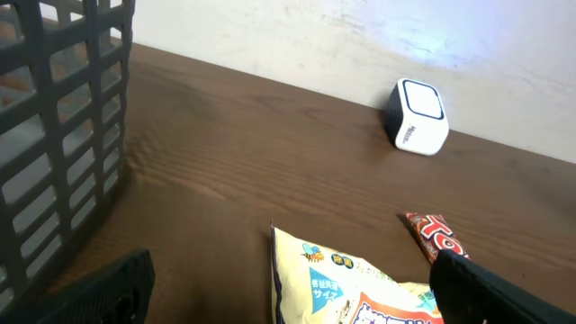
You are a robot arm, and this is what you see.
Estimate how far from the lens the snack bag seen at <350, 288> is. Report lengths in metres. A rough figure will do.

0.21 m, roughly.

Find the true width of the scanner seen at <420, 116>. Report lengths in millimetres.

Just about 119 mm.

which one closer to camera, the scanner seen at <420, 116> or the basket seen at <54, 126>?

The basket is nearer.

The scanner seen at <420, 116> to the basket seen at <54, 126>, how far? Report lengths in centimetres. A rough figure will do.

Roughly 47 cm in a straight line.

